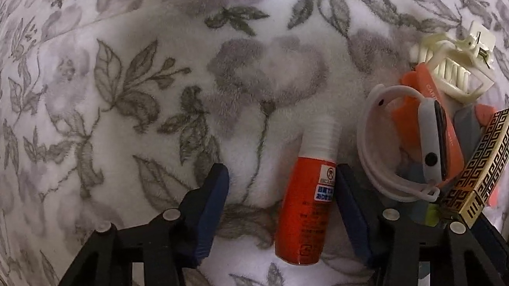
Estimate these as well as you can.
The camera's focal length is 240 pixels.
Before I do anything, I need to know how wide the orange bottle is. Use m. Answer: 0.022 meters
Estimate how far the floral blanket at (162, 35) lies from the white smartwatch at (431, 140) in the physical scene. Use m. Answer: 0.162 meters
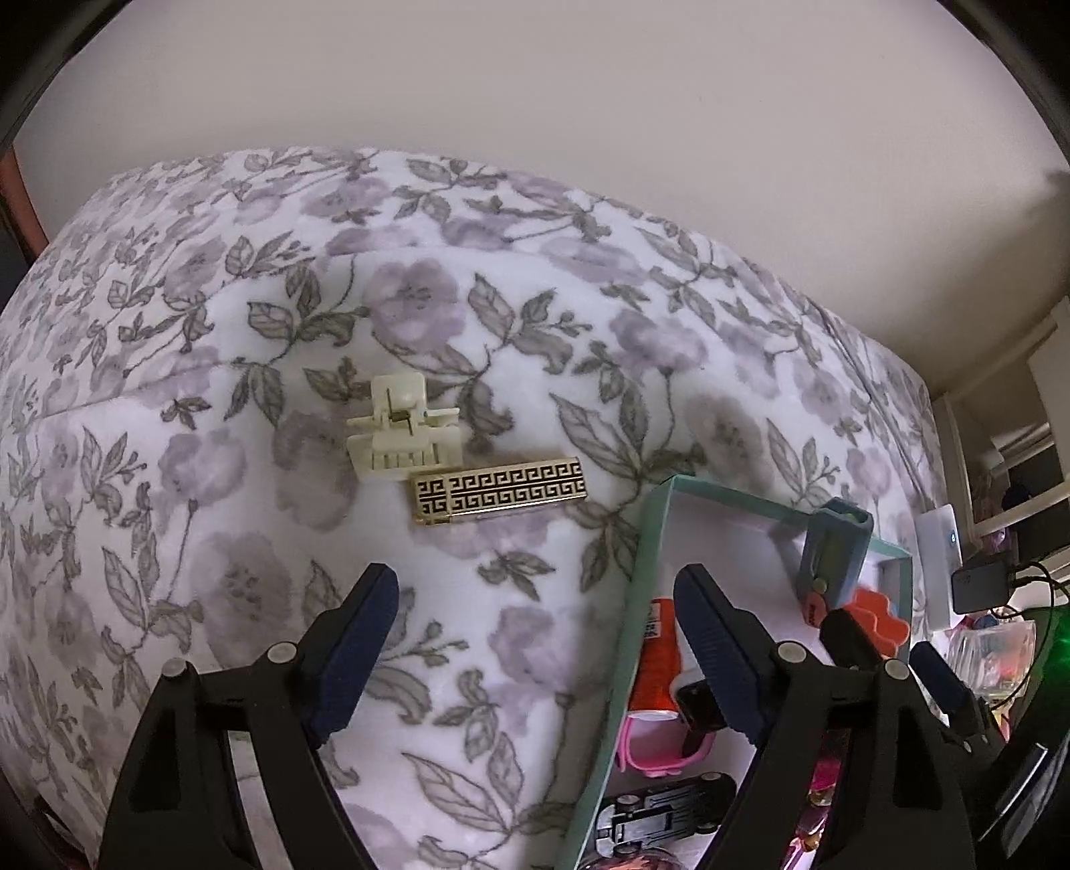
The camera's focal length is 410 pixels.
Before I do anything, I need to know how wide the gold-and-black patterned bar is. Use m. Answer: 0.021 meters
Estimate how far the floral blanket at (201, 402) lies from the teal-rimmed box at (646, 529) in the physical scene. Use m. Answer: 0.261 meters
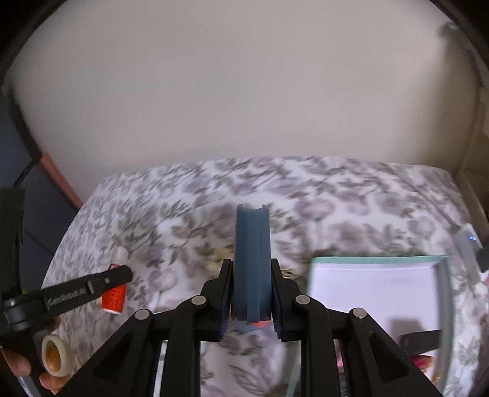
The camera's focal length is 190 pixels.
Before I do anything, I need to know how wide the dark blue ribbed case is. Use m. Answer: 0.019 meters
